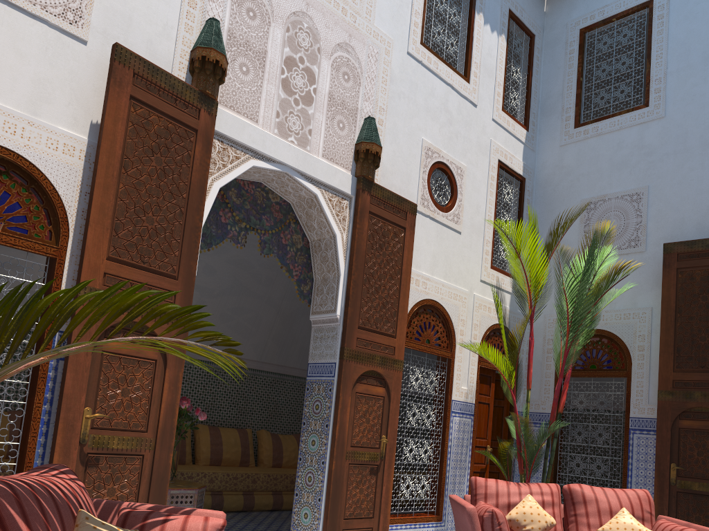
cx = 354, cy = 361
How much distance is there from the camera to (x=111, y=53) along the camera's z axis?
2.77 metres

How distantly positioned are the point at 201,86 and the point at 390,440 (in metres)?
2.41

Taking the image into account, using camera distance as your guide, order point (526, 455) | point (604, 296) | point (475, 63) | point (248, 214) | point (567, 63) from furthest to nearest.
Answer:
point (567, 63), point (475, 63), point (604, 296), point (526, 455), point (248, 214)

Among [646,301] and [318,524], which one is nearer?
[318,524]

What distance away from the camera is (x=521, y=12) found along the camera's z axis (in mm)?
5531

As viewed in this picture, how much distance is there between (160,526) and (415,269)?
2.92m

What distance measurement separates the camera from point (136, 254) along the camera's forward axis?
2.83 metres

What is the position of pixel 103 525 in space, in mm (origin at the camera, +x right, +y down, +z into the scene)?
(-773, 508, 1868)

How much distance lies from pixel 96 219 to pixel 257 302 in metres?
3.56

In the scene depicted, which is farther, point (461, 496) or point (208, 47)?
point (461, 496)

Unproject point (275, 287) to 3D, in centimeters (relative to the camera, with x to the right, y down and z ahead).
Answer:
(-83, -77, 640)

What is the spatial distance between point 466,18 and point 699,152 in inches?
84.1

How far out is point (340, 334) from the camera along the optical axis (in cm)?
386

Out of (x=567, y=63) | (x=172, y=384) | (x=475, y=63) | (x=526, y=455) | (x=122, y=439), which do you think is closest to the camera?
(x=122, y=439)

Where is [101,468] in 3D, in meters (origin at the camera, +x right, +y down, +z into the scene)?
(-1.13, 0.48, 2.71)

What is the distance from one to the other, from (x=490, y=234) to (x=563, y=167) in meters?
1.07

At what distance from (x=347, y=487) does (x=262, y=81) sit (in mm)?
2474

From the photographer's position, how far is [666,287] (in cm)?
458

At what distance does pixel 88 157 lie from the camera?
2.77 m

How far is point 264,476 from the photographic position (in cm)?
543

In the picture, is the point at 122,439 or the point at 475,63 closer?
the point at 122,439

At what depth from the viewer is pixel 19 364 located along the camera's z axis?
157cm

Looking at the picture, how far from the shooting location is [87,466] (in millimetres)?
2664
